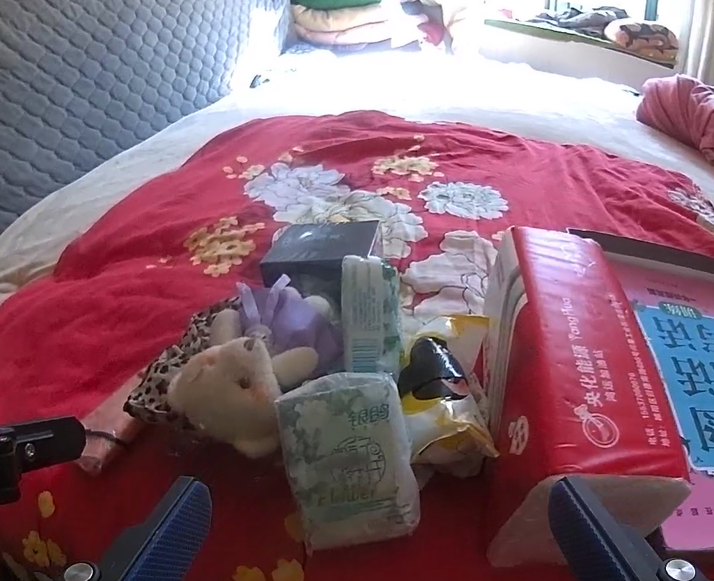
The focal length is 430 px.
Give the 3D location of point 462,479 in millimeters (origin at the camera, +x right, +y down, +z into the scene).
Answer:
(57, 101, 211)

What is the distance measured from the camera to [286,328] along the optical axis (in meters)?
0.223

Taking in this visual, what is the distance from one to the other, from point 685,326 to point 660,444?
24.3cm

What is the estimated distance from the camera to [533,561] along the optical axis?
16.5 centimetres

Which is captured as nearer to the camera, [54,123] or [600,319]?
[600,319]

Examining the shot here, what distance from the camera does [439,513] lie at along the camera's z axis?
196 mm

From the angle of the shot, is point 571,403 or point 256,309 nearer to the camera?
point 571,403

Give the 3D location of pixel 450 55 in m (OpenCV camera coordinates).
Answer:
(0.539, -1.472, 2.336)

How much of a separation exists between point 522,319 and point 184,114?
1114 mm

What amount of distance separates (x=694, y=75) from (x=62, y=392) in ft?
11.137

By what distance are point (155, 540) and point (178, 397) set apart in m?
0.126

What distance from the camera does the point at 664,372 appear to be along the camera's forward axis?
0.258 metres

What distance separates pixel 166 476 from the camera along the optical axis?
0.218m

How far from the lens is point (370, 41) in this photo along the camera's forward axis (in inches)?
67.96

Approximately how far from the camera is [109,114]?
2.514 feet

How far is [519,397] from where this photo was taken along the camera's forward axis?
0.170 m

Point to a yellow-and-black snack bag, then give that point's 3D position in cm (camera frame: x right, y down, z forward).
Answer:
[444,397], at (4.2, 5.2, 20.2)

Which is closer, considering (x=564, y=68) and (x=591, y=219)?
(x=591, y=219)

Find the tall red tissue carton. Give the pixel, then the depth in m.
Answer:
(572,362), 0.166 m
